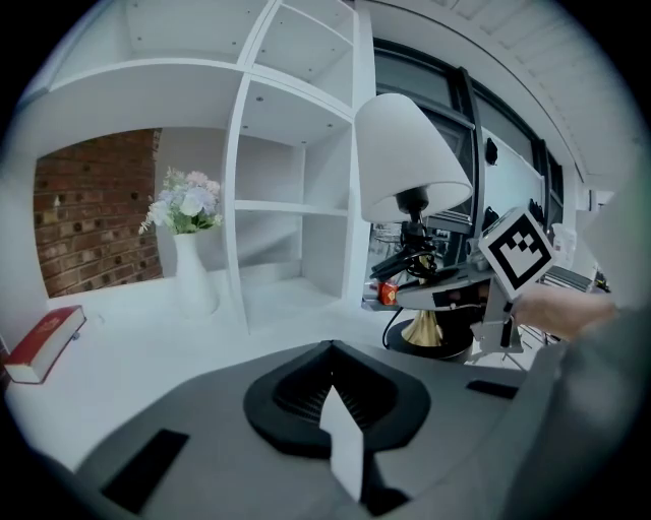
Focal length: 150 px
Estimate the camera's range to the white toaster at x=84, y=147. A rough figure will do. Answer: I can't spot any white toaster.
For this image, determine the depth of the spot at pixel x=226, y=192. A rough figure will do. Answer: 8 inches from the camera.
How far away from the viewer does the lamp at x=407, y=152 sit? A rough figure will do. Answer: Close to 5 inches.
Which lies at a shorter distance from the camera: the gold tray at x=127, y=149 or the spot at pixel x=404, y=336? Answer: I can't spot any gold tray.
